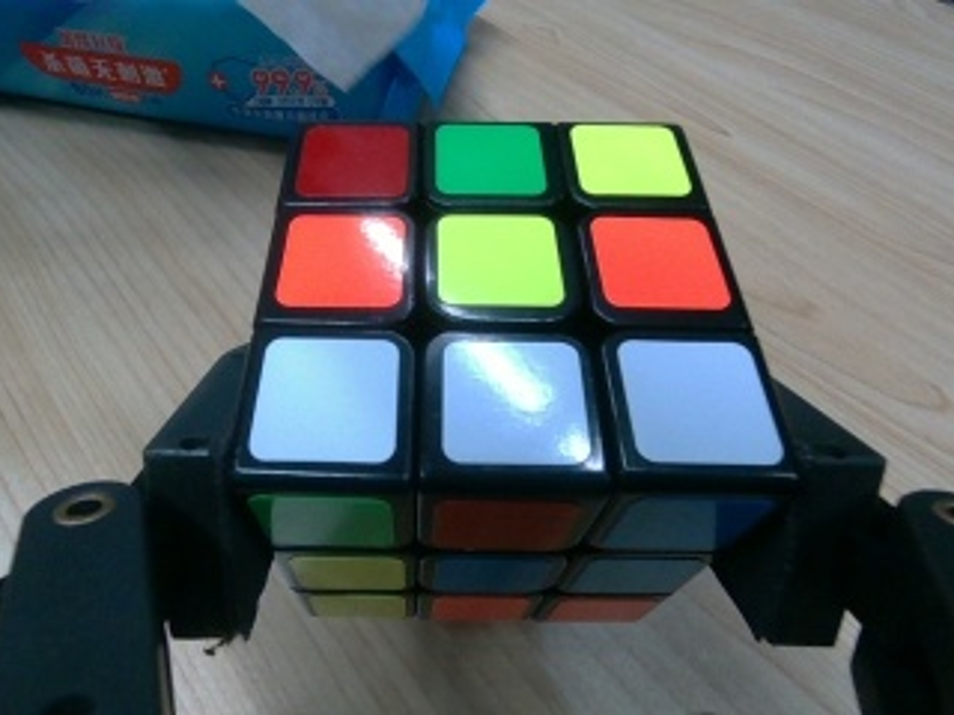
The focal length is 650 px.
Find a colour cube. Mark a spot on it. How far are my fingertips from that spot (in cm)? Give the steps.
Where the fingertips would meet: at (464, 394), depth ~ 11.2 cm
Colour cube: at (514, 448), depth ~ 5.6 cm
Forward = object depth - fingertip depth = 5.6 - 11.2 = -5.6 cm
Right of the fingertips ~ 0.0 cm
Down from the fingertips ~ 0.1 cm
Straight-line distance = sqrt(forward**2 + right**2 + down**2) = sqrt((-5.6)**2 + 0.0**2 + 0.1**2) = 5.6 cm
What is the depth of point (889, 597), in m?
0.061
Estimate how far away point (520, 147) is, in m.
0.077
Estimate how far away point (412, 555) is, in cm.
6.9
